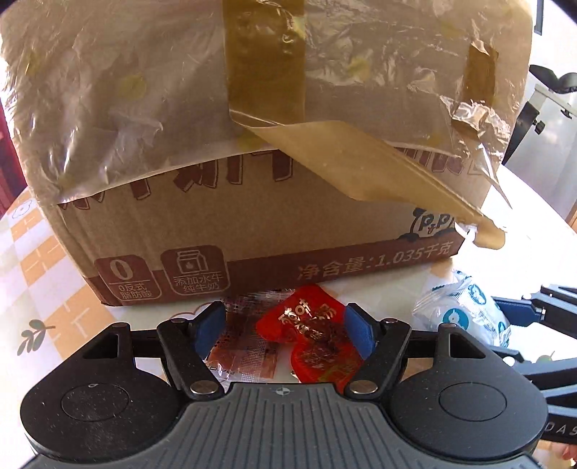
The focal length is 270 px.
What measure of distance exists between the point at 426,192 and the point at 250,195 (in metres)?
0.077

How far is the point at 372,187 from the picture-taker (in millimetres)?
79

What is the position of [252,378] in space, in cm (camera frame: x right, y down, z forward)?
(-1.7, 7.6, 13.8)

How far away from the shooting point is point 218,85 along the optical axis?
3.22 inches

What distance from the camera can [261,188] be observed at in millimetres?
120

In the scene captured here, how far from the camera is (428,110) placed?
102mm

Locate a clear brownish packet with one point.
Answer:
[245, 346]

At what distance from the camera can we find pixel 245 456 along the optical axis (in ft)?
0.128

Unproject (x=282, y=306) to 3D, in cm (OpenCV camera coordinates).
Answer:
(0.0, 3.8, 16.3)

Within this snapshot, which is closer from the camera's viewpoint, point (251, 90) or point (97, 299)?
point (251, 90)

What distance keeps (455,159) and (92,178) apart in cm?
18.3

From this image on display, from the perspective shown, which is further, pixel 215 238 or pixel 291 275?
pixel 291 275

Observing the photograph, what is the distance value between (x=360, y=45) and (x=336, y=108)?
2.9cm

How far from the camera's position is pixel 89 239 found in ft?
0.384

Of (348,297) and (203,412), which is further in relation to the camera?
(348,297)

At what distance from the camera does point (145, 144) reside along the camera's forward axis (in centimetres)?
9.0

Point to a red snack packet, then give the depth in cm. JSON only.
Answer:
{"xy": [310, 336], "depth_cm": 14.4}

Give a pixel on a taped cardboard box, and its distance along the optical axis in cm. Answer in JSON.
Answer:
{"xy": [252, 202], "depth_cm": 12.5}

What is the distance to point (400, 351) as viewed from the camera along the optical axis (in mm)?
76

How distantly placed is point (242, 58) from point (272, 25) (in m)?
0.016
